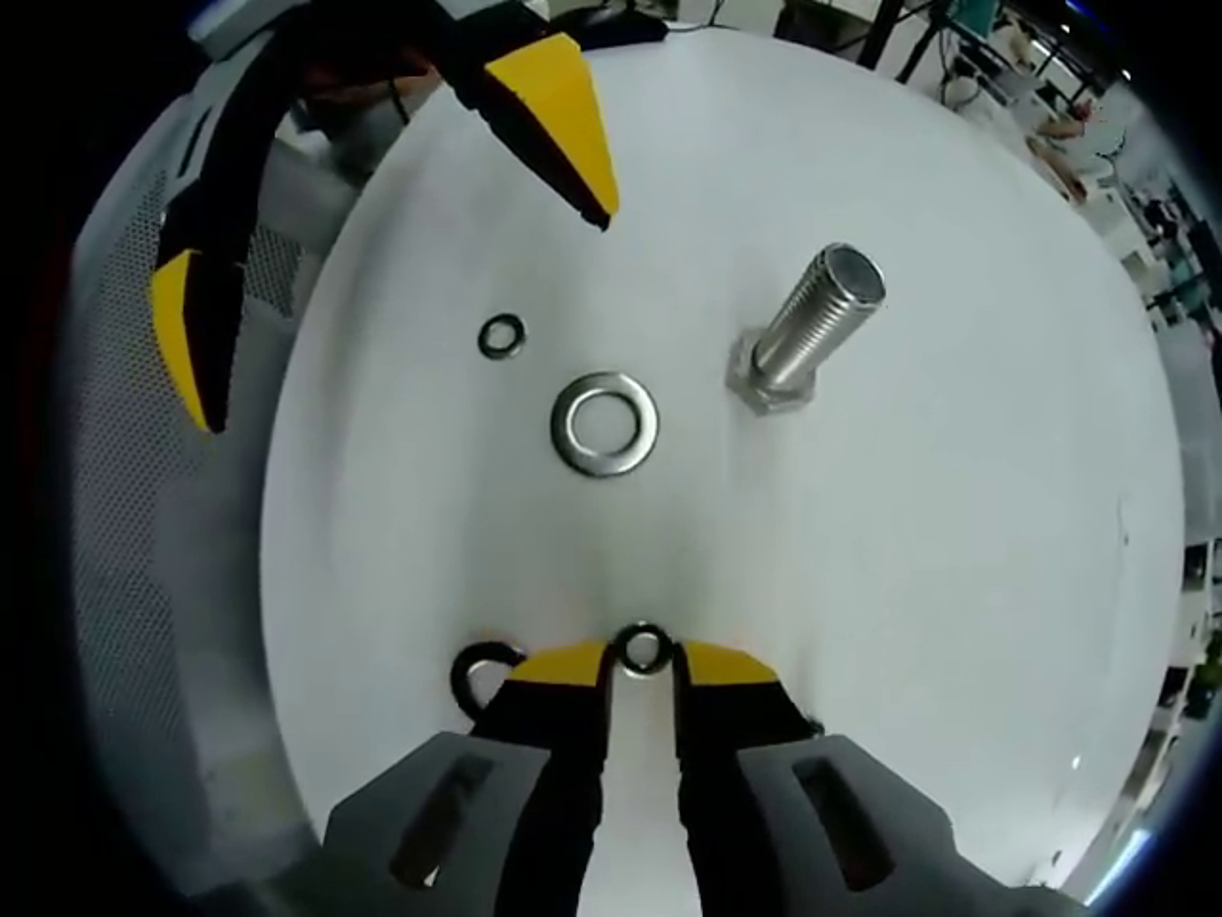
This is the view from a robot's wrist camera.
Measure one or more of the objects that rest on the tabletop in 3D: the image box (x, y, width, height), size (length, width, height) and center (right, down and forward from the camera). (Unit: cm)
1. silver metal bolt: [727, 243, 159, 172]; [3.0, 2.3, 6.7]; [5.1, -3.3, 10.4] cm

